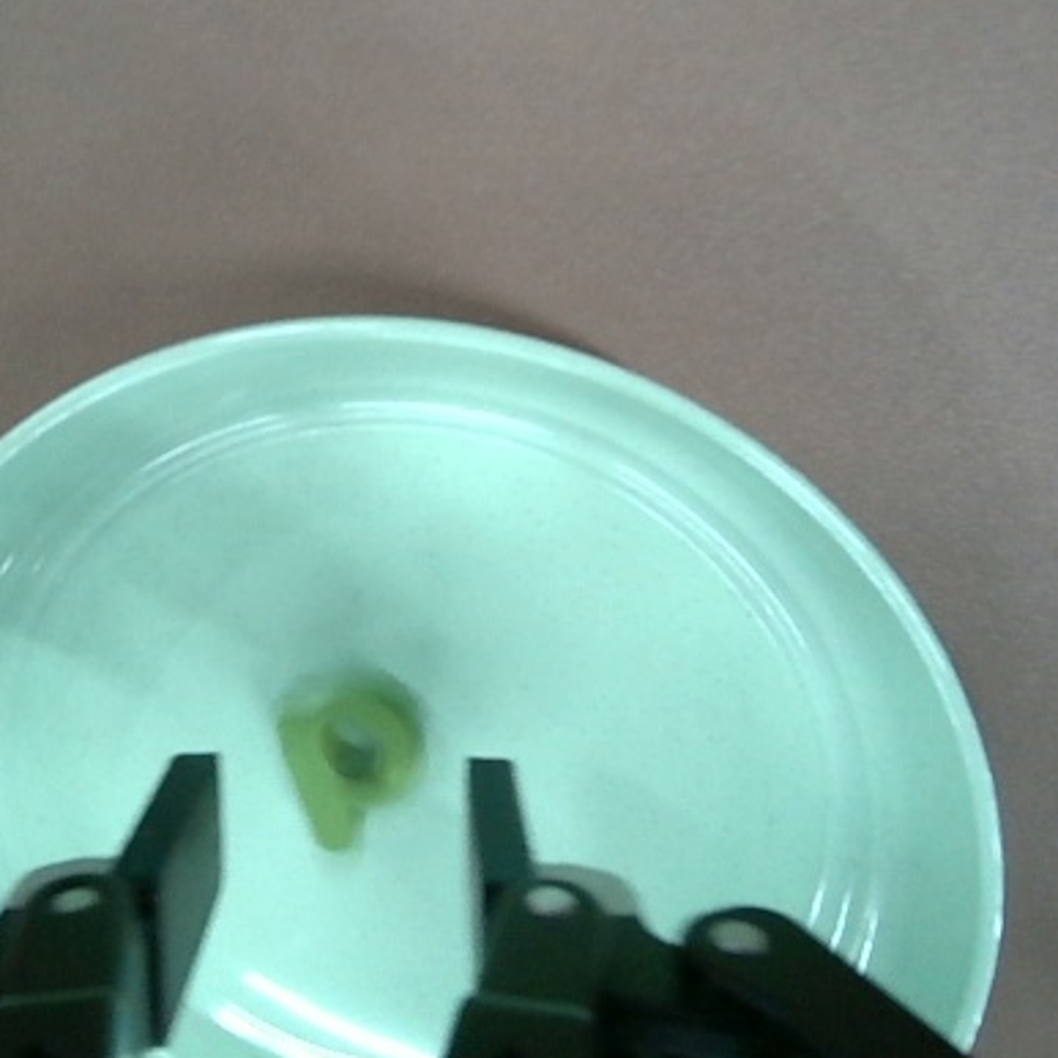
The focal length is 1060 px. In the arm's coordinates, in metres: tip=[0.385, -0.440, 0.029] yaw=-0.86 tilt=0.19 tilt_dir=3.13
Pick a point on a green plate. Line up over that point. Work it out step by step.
Green plate: pixel (611, 600)
Where the gripper would land: (363, 775)
Offset right in the image ≈ 0.043 m
Offset up in the image ≈ 0.033 m
Image right, in the arm's axes = (cos(yaw), sin(yaw)) = (cos(-0.86), sin(-0.86)) = (0.652, -0.758)
Image up, in the arm's axes = (-sin(yaw), cos(yaw)) = (0.758, 0.652)
Move = offset right × image right + offset up × image up = 0.043 × (0.652, -0.758) + 0.033 × (0.758, 0.652) = (0.053, -0.011) m
Target = tip + move = (0.385, -0.440) + (0.053, -0.011) = (0.438, -0.451) m
Distance to move = √(0.053² + (-0.011)²) = 0.054 m
Lined up before moving (within 0.02 m)? 0.054 ≥ 0.02, so no
